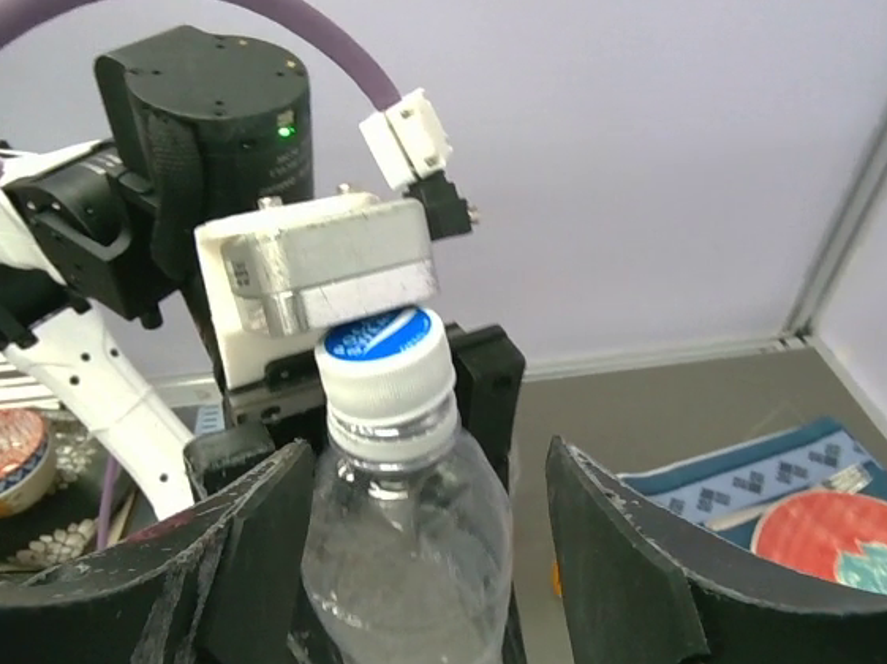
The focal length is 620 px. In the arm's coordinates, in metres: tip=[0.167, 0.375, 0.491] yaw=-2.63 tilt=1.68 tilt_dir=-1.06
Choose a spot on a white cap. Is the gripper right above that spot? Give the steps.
White cap: pixel (388, 373)
Going straight down, the gripper lands at: (430, 456)
Gap right in the image ≈ -0.009 m
Gap up in the image ≈ -0.001 m
Image right, in the arm's axes = (cos(yaw), sin(yaw)) = (cos(-2.63), sin(-2.63)) = (-0.872, -0.490)
Image up, in the arm's axes = (-sin(yaw), cos(yaw)) = (0.490, -0.872)
Move = gap right × image right + gap up × image up = -0.009 × (-0.872, -0.490) + (-0.001) × (0.490, -0.872) = (0.007, 0.005) m
New position = tip + move = (0.167, 0.375) + (0.007, 0.005) = (0.174, 0.380) m
Length of the move = √(0.007² + 0.005²) = 0.009 m
Lined up (within 0.02 m)? 0.009 < 0.02, so yes
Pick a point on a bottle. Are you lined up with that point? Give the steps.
Bottle: pixel (408, 544)
Going straight down, the gripper lands at: (430, 456)
Gap right in the image ≈ -0.005 m
Gap up in the image ≈ -0.012 m
Image right, in the arm's axes = (cos(yaw), sin(yaw)) = (cos(-2.63), sin(-2.63)) = (-0.872, -0.490)
Image up, in the arm's axes = (-sin(yaw), cos(yaw)) = (0.490, -0.872)
Move = gap right × image right + gap up × image up = -0.005 × (-0.872, -0.490) + (-0.012) × (0.490, -0.872) = (-0.002, 0.013) m
New position = tip + move = (0.167, 0.375) + (-0.002, 0.013) = (0.165, 0.388) m
Length of the move = √((-0.002)² + 0.013²) = 0.013 m
Lined up (within 0.02 m)? 0.013 < 0.02, so yes
